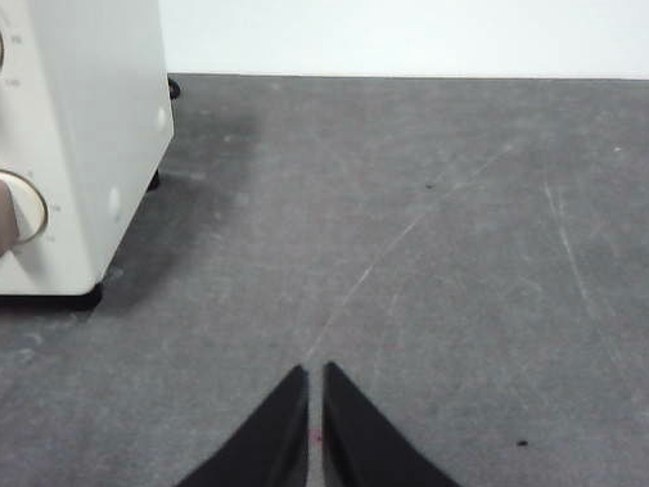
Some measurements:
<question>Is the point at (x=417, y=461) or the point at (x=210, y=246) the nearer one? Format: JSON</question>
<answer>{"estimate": "point at (x=417, y=461)"}</answer>
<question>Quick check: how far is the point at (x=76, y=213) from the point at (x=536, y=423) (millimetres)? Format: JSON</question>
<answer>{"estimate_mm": 235}</answer>
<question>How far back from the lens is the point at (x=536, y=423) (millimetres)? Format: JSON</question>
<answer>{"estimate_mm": 270}</answer>
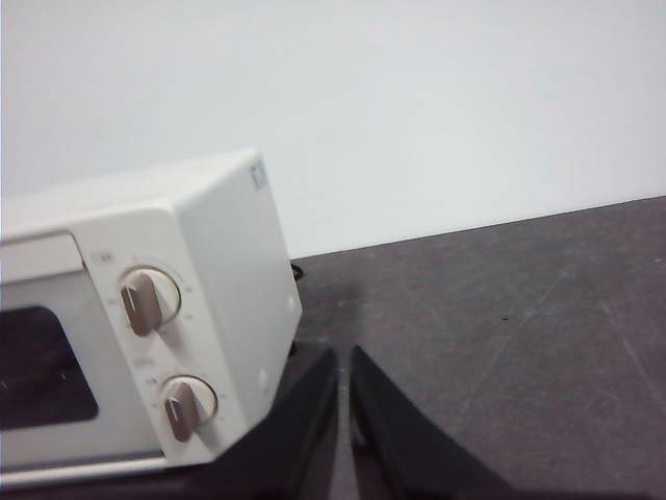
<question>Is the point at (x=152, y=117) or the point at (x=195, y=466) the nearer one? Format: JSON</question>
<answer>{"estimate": "point at (x=195, y=466)"}</answer>
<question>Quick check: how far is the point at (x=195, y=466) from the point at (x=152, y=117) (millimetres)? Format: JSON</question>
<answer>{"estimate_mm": 532}</answer>
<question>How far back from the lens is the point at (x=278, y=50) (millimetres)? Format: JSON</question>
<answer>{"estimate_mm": 661}</answer>
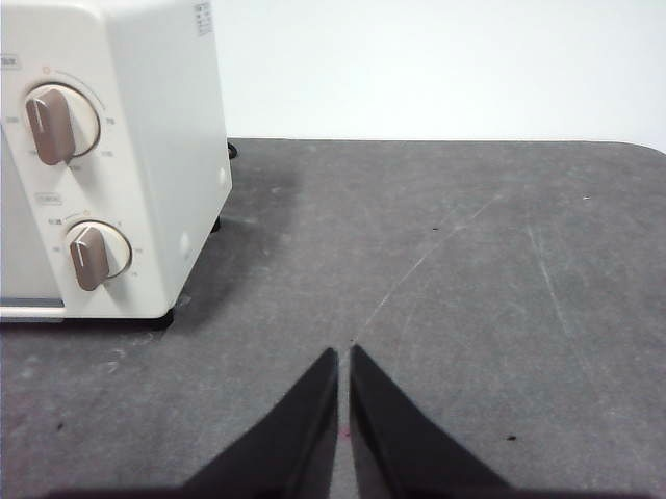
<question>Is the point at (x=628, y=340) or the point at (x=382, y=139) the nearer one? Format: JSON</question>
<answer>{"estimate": "point at (x=628, y=340)"}</answer>
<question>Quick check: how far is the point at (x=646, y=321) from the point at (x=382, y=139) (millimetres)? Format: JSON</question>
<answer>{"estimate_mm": 466}</answer>
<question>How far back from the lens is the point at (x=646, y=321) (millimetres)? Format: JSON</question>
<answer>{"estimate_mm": 351}</answer>
